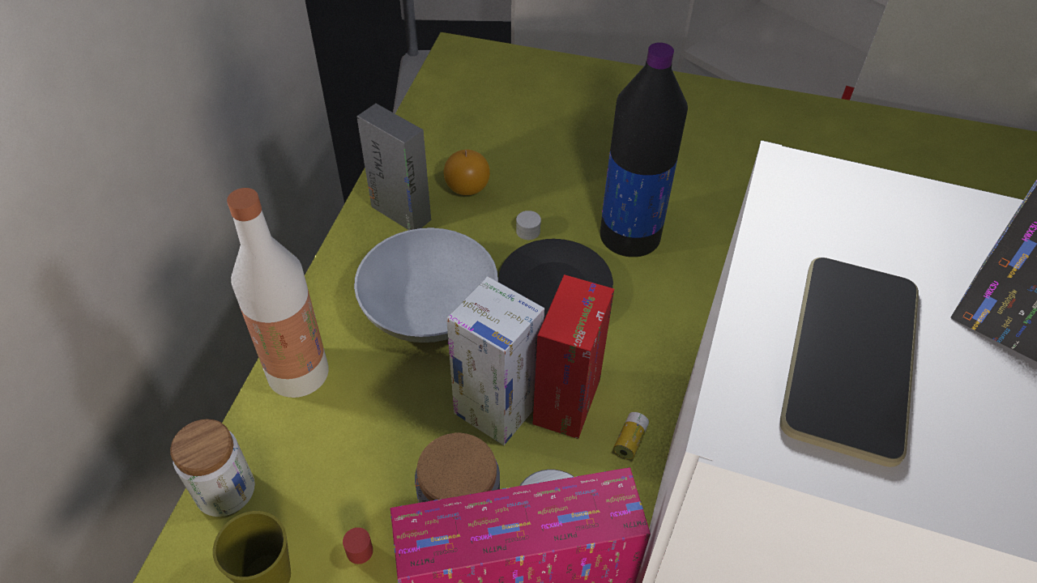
A string stretched from the cup seen at x=253, y=549 to the box seen at x=570, y=355 would measure 39.2 cm.
The z-distance from the camera to pixel x=136, y=484 is 137.4 cm.
The depth at the cup seen at x=253, y=549 is 90.8 cm.
Between the jar seen at x=212, y=467 and pixel x=901, y=513, the one closer to the camera is pixel x=901, y=513.
Judging by eye, the box seen at x=570, y=355 is 90.4 cm from the camera.
The direct distance between pixel x=555, y=7 and the jar seen at x=212, y=467 works out to 118.1 cm.
